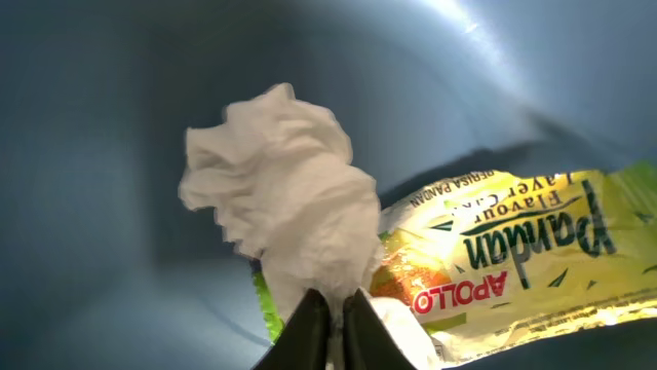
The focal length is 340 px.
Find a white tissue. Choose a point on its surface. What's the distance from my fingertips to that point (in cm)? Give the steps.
Where the fingertips would meet: at (327, 303), depth ~ 9.5 cm
White tissue: at (270, 173), depth ~ 10.5 cm
Ahead = object depth - fingertip depth = 10.5 - 9.5 = 1.0 cm
Right of the fingertips ~ -1.8 cm
Down from the fingertips ~ -3.8 cm
Total distance = sqrt(ahead**2 + right**2 + down**2) = sqrt(1.0**2 + (-1.8)**2 + (-3.8)**2) = 4.3 cm
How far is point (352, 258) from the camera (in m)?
0.094
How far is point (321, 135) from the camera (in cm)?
11.2
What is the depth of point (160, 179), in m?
0.110
